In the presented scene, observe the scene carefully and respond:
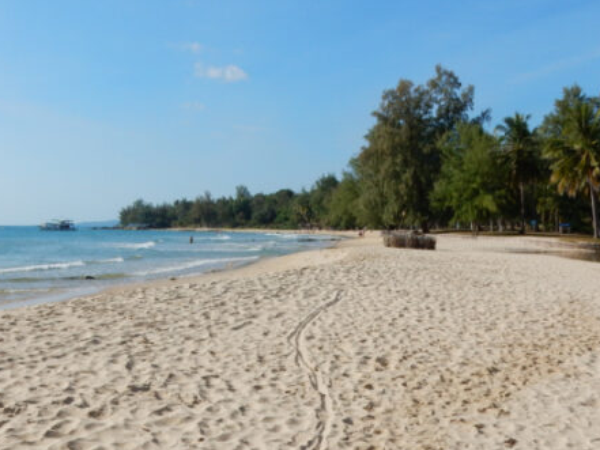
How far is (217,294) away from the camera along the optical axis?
517 inches

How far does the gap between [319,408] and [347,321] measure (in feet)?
14.8

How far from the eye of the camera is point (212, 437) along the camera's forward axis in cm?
482

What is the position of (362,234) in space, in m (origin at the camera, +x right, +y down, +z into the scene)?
(7.88, 1.28, 73.01)

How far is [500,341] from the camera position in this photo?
30.1 feet

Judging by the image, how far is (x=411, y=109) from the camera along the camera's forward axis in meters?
61.8

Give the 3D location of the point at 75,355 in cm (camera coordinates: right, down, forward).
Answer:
(-317, 186, 713)

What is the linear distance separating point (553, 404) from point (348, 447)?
2810mm

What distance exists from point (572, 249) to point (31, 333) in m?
34.9

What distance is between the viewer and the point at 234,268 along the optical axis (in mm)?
26746

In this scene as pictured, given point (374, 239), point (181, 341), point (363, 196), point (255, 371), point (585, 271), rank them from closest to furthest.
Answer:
point (255, 371) → point (181, 341) → point (585, 271) → point (374, 239) → point (363, 196)

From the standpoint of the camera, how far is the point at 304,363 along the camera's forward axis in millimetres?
7351

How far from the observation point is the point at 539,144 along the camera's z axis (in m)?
57.8

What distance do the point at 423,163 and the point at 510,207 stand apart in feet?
35.0

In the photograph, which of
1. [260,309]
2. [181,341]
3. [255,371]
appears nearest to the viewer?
[255,371]

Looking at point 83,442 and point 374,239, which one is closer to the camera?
point 83,442

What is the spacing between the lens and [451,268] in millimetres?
20246

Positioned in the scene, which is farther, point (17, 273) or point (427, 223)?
point (427, 223)

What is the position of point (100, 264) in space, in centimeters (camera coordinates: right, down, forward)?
(-1214, 242, 3084)

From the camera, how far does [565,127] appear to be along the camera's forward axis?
52.0m

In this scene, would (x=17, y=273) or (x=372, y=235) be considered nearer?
(x=17, y=273)

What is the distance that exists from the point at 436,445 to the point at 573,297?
10762 millimetres

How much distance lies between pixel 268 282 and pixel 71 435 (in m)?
10.9
